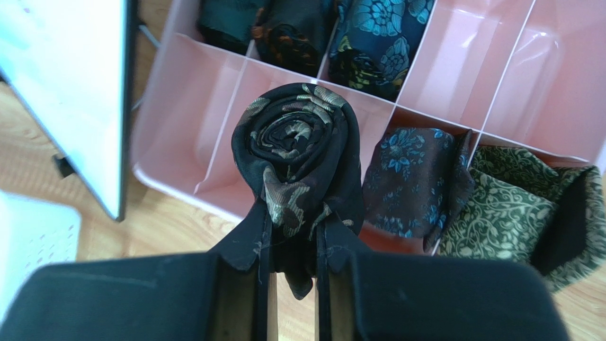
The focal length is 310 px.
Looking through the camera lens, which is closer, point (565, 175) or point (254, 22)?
point (565, 175)

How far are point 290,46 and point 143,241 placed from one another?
26.5 centimetres

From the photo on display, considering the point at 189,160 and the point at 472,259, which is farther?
the point at 189,160

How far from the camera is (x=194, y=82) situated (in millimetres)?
277

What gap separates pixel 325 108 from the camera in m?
0.14

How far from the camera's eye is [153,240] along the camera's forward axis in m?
0.34

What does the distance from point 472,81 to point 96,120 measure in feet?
0.99

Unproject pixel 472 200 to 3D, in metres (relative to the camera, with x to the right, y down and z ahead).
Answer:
(0.117, 0.021, 0.204)

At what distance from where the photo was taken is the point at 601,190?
162 mm

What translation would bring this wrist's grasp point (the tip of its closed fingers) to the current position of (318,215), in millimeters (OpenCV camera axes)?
(8, 0, -35)

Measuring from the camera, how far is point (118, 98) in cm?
17.7

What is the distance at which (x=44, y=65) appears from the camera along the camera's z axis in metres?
0.24

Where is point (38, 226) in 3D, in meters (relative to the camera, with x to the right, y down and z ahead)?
(-0.286, 0.063, 0.331)

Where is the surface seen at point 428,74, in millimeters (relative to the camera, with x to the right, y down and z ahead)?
(116, -86, 273)

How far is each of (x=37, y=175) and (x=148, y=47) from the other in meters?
0.21

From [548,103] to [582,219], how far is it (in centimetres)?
13.0

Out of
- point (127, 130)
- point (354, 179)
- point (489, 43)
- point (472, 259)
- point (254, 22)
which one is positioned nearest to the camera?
point (472, 259)

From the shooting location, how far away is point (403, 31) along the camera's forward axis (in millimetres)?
215

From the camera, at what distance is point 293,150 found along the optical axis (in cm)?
13.0

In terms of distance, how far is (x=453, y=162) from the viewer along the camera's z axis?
0.723ft

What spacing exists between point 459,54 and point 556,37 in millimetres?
74

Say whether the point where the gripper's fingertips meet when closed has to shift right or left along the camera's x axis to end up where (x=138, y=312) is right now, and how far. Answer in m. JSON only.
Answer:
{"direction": "left", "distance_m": 0.016}

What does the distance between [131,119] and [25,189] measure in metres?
0.30

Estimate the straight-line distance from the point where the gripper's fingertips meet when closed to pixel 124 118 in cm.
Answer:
12.3

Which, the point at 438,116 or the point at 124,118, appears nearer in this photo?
the point at 124,118

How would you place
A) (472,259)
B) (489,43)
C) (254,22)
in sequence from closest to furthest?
(472,259), (254,22), (489,43)

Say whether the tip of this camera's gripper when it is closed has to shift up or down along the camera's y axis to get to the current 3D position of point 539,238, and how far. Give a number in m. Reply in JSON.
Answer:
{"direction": "down", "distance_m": 0.024}
